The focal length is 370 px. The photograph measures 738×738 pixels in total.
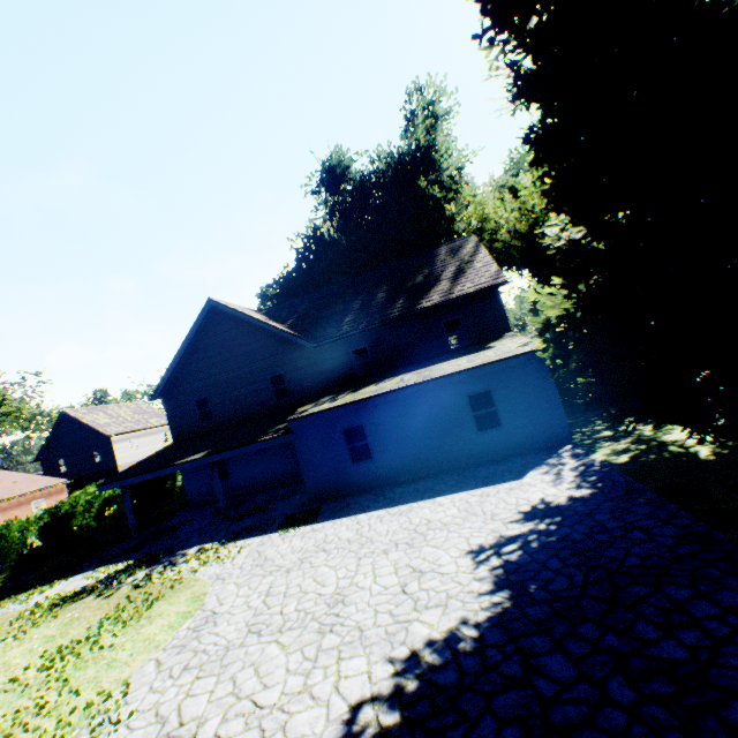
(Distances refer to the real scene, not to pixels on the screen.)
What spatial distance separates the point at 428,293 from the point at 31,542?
25.0 m

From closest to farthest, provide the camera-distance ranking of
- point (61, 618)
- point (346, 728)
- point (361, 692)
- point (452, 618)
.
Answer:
point (346, 728) → point (361, 692) → point (452, 618) → point (61, 618)

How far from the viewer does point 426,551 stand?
26.1ft

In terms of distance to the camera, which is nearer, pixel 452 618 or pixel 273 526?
pixel 452 618

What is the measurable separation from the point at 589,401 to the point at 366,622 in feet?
21.8

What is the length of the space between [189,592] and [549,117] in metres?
14.6

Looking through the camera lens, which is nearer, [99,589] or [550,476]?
[550,476]

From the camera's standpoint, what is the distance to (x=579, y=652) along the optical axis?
437 cm

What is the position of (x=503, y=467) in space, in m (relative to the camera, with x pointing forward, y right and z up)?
(12.20, 4.44, -3.26)

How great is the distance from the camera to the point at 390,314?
1942 centimetres

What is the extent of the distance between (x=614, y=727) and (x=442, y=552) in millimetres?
4330

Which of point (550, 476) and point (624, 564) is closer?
point (624, 564)

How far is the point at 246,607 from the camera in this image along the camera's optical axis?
7.80 metres

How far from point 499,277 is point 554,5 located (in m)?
10.8

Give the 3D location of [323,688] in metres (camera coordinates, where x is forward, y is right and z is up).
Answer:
(4.94, -0.61, -4.29)

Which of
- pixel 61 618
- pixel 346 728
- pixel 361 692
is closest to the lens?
pixel 346 728

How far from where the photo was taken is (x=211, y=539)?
13.8m

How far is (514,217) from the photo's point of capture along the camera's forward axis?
25.1 metres

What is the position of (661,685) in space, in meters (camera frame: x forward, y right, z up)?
(3.71, 2.94, -3.18)

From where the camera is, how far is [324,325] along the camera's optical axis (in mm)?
21141

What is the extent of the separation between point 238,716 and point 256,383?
56.5 ft

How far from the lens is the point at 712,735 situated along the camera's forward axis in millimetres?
3172

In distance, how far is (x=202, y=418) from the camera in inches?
870
